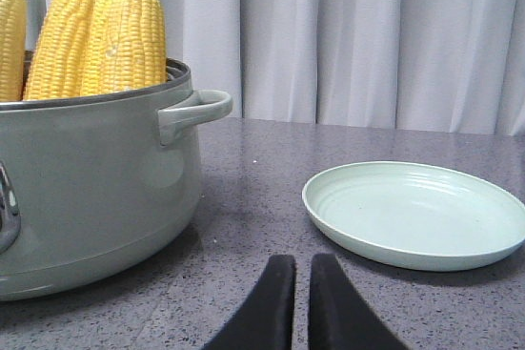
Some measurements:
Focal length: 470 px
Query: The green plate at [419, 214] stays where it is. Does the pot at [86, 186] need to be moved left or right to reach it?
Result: Right
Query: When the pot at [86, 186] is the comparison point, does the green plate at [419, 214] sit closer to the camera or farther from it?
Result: Farther
